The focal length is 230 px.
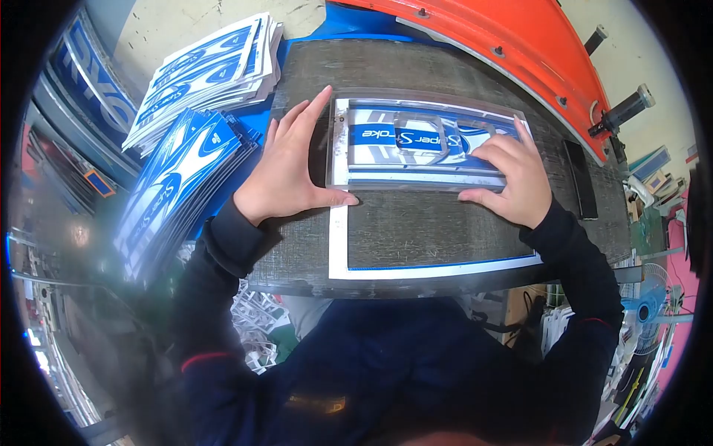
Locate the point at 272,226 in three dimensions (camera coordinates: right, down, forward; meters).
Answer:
(-0.102, 0.007, 0.261)

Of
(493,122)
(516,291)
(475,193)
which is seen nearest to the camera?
(475,193)

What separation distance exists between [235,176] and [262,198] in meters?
0.112

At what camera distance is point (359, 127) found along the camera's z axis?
0.277 meters

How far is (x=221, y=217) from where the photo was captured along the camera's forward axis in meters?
0.223

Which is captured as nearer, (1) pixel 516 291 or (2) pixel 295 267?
(2) pixel 295 267

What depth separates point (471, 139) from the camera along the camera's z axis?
290 mm

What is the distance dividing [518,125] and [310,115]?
0.864 feet

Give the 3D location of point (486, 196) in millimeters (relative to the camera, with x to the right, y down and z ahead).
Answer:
(156, -30, 244)

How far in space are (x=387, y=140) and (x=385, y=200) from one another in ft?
0.248

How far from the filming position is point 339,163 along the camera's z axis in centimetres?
26.9

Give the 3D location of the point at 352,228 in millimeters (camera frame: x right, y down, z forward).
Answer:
(-6, 8, 265)

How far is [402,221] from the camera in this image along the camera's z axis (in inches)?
10.57

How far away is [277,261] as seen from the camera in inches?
10.05

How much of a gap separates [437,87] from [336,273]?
32.1 centimetres

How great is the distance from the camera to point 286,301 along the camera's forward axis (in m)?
0.597

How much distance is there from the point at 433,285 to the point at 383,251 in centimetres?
7.2

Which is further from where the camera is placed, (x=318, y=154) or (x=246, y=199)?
(x=318, y=154)

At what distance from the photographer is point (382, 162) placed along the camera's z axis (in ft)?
0.878

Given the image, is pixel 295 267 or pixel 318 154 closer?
pixel 295 267

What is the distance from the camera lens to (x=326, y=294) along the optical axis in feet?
0.820

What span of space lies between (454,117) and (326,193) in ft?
0.670

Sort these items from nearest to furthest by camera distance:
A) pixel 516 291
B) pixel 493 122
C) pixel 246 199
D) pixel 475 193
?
pixel 246 199 → pixel 475 193 → pixel 493 122 → pixel 516 291
